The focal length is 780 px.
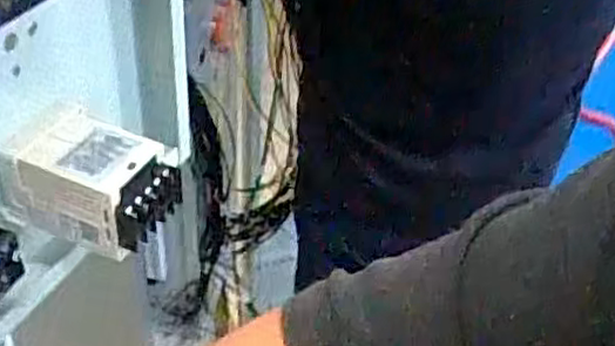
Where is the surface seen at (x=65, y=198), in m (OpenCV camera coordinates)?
(-0.119, 0.013, 0.377)

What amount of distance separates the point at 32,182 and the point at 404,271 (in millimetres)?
193

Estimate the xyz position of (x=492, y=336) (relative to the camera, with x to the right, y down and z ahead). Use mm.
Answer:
(62, 55, 267)

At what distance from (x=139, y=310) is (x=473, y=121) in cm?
69.8

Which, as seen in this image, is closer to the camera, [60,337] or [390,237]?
[390,237]

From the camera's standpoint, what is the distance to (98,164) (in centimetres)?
37.6

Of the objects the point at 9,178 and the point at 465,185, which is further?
the point at 465,185

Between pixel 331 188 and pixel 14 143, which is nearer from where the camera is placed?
pixel 14 143

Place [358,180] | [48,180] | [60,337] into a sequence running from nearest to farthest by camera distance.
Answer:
[48,180], [358,180], [60,337]

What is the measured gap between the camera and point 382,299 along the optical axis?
297mm

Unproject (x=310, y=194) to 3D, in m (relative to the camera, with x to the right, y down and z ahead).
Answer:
(0.003, 0.027, 1.010)

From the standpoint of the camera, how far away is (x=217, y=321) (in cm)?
134.3

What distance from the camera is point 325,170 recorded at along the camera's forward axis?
1005 millimetres

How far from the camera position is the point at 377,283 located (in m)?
0.305

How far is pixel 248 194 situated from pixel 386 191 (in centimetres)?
57.2

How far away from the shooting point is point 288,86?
58.03 inches

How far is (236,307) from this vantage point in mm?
1390

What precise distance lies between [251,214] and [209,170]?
0.924 feet

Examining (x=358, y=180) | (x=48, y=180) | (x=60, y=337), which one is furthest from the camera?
(x=60, y=337)

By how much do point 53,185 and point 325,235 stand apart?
68.8cm

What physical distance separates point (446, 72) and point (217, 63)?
47.8 centimetres

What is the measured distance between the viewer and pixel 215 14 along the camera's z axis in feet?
3.860

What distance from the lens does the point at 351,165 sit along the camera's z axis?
1.001 m
